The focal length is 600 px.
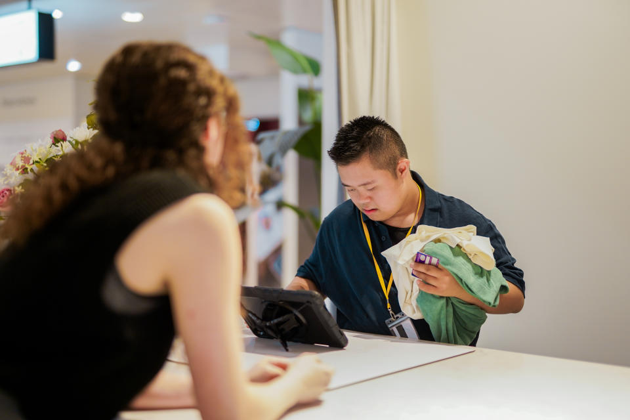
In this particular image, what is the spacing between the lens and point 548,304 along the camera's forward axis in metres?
2.88

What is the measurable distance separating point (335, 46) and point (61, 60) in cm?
530

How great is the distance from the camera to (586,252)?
2758 millimetres

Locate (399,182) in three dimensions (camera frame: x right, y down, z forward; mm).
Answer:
(331, -107, 2350)

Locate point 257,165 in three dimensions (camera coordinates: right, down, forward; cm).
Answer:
(-67, -52, 701)

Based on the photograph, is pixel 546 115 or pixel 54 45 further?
pixel 54 45

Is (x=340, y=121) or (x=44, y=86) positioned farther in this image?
(x=44, y=86)

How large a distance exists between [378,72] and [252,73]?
4757 mm

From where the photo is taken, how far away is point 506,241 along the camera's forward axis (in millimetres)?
2977

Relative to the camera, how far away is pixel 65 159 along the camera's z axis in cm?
98

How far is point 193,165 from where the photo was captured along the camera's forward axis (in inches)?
37.8

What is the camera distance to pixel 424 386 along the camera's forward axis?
132cm

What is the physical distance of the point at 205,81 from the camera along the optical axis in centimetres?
96

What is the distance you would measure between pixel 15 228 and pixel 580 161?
2.51 meters

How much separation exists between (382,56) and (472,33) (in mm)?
478

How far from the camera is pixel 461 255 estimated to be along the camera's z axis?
176 centimetres

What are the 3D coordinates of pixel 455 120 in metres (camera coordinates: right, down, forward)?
(0.73, -0.47, 3.11)

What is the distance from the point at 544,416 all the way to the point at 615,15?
2.18 metres

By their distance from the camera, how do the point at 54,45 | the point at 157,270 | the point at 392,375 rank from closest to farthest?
the point at 157,270, the point at 392,375, the point at 54,45

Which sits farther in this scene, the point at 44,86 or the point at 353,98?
the point at 44,86

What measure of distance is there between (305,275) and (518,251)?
113cm

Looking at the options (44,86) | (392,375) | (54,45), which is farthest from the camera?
(44,86)

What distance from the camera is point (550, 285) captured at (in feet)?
9.37
